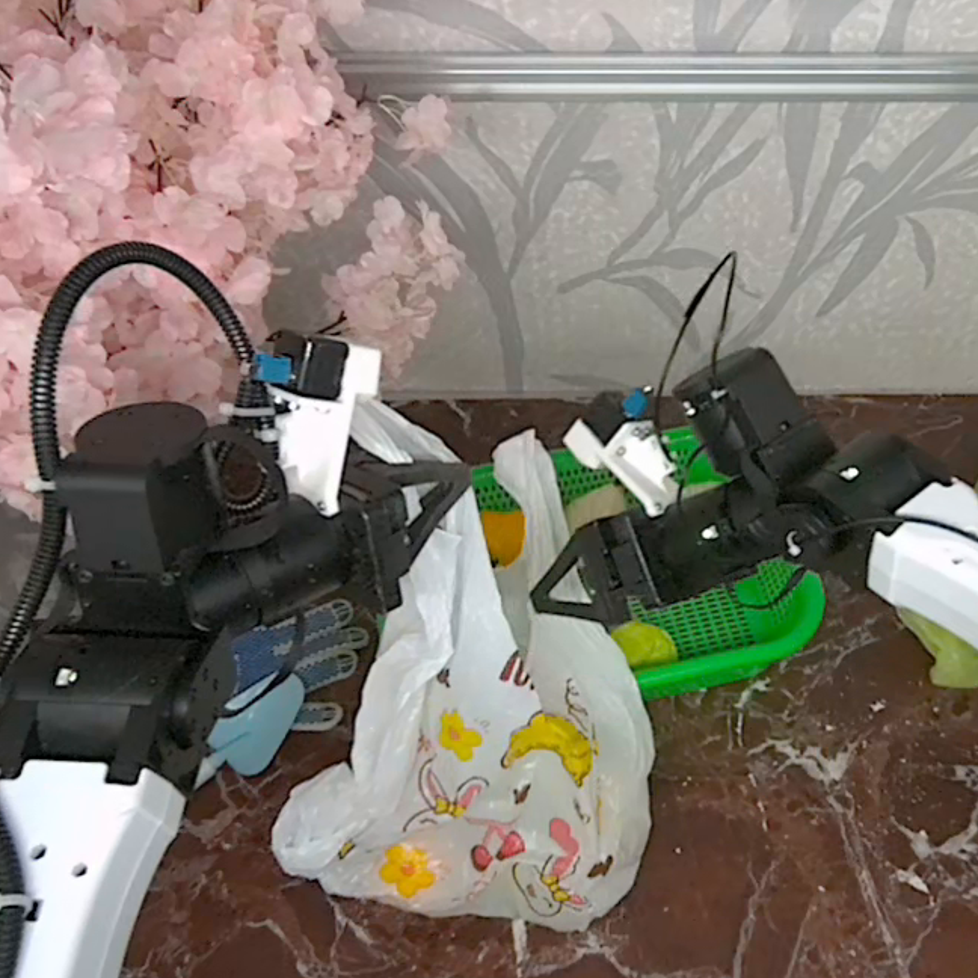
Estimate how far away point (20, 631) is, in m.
0.504
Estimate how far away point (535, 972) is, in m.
0.847
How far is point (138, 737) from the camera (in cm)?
45.9
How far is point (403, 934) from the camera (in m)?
0.865
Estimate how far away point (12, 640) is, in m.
0.501
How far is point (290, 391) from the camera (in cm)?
56.4
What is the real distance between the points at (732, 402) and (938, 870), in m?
0.473
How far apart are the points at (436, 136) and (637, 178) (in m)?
0.282
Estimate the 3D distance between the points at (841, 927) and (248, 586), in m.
0.554
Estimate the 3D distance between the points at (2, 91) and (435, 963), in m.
0.658
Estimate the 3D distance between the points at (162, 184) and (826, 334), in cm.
71.4
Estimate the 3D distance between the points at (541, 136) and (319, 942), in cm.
72.0
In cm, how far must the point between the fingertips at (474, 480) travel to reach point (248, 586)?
15.6
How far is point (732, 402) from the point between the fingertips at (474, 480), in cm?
16.1
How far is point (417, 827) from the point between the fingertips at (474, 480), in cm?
25.4
